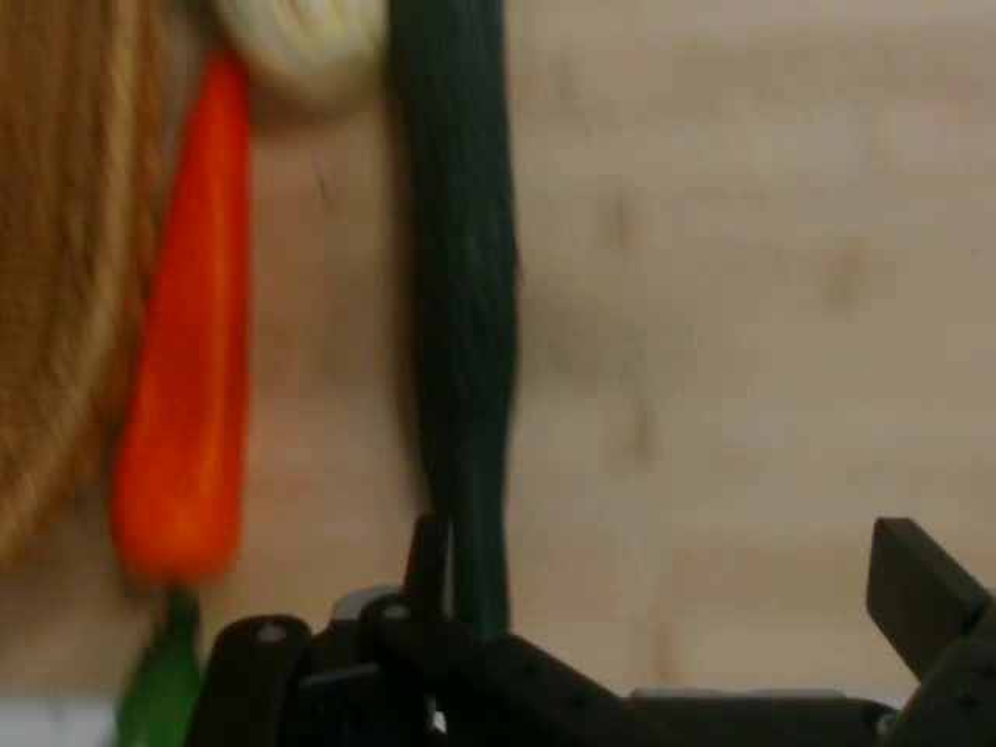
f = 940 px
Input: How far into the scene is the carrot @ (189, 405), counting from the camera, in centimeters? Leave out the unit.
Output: 32.3
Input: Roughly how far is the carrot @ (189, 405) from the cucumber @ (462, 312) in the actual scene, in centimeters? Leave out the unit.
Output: 9.9
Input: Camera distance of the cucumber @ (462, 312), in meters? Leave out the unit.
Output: 0.321
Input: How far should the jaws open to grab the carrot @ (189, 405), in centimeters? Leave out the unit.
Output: 3.4
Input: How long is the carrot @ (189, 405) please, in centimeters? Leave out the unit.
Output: 18.3
